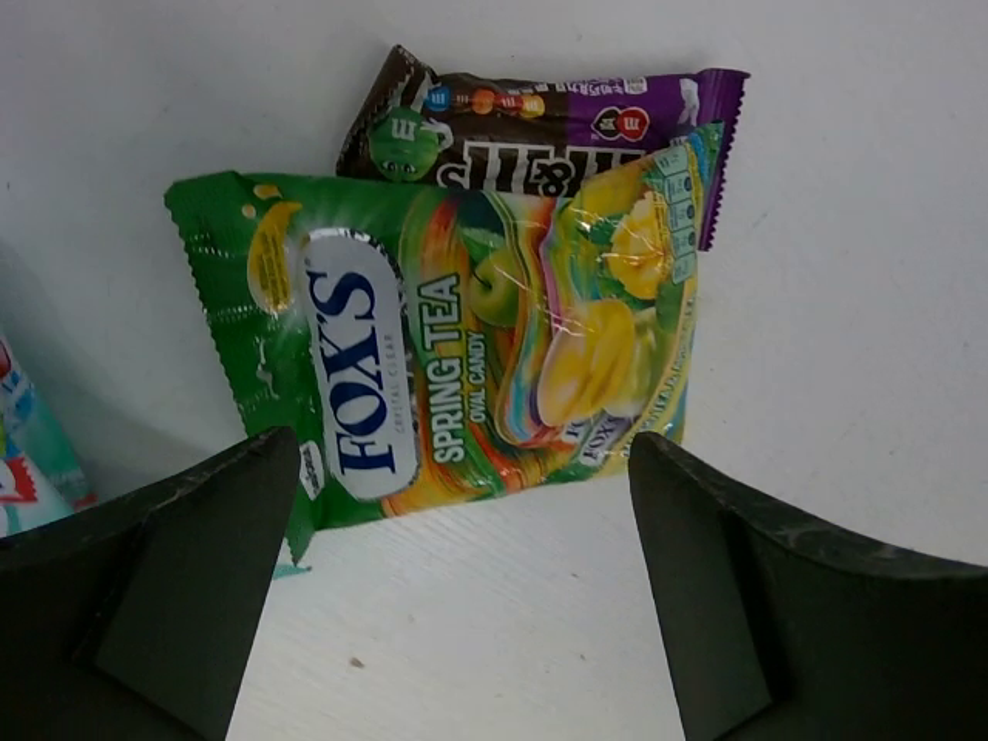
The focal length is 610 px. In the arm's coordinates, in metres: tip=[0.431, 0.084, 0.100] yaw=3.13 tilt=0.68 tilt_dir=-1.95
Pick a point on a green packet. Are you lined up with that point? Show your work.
Green packet: at (457, 346)
Spot straight below the gripper: (427, 395)
Gap right in the image ≈ 0.009 m
Gap up in the image ≈ 0.016 m
Image right, in the arm's axes = (cos(yaw), sin(yaw)) = (cos(3.13), sin(3.13)) = (-1.000, 0.012)
Image up, in the arm's axes = (-sin(yaw), cos(yaw)) = (-0.012, -1.000)
Move = gap right × image right + gap up × image up = 0.009 × (-1.000, 0.012) + 0.016 × (-0.012, -1.000) = (-0.009, -0.016) m
New position = tip + move = (0.431, 0.084) + (-0.009, -0.016) = (0.422, 0.068) m
Length of the move = √((-0.009)² + (-0.016)²) = 0.018 m
Lined up (within 0.02 m)? 0.018 < 0.02, so yes
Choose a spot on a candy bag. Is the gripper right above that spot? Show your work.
Candy bag: at (457, 130)
Spot straight below the gripper: (427, 395)
Gap right in the image ≈ 0.015 m
Gap up in the image ≈ 0.080 m
Image right, in the arm's axes = (cos(yaw), sin(yaw)) = (cos(3.13), sin(3.13)) = (-1.000, 0.012)
Image up, in the arm's axes = (-sin(yaw), cos(yaw)) = (-0.012, -1.000)
Move = gap right × image right + gap up × image up = 0.015 × (-1.000, 0.012) + 0.080 × (-0.012, -1.000) = (-0.016, -0.080) m
New position = tip + move = (0.431, 0.084) + (-0.016, -0.080) = (0.415, 0.004) m
Length of the move = √((-0.016)² + (-0.080)²) = 0.082 m
Lined up (within 0.02 m)? 0.082 ≥ 0.02, so no
